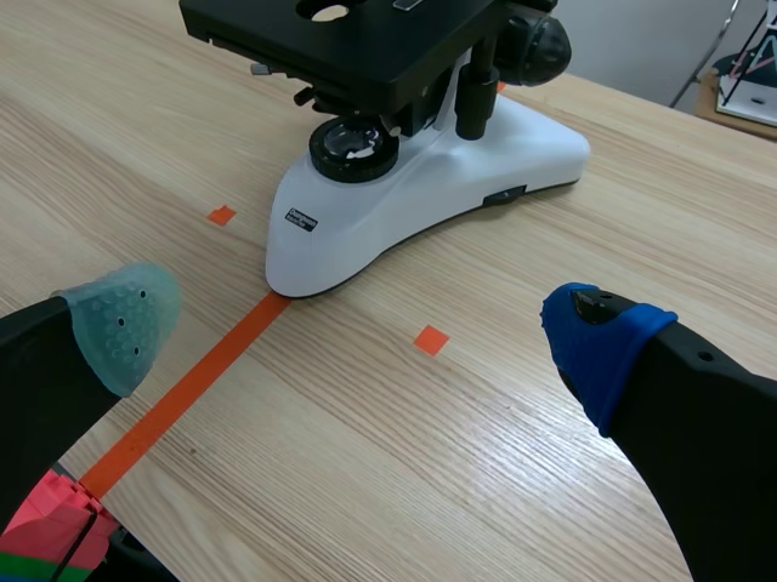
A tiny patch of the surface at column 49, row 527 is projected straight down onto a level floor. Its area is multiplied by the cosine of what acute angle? Around 81°
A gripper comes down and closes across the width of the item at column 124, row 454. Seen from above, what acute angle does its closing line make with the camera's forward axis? Around 55°
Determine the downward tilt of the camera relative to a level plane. Around 55°
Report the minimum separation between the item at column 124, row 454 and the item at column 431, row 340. Around 10.0 cm
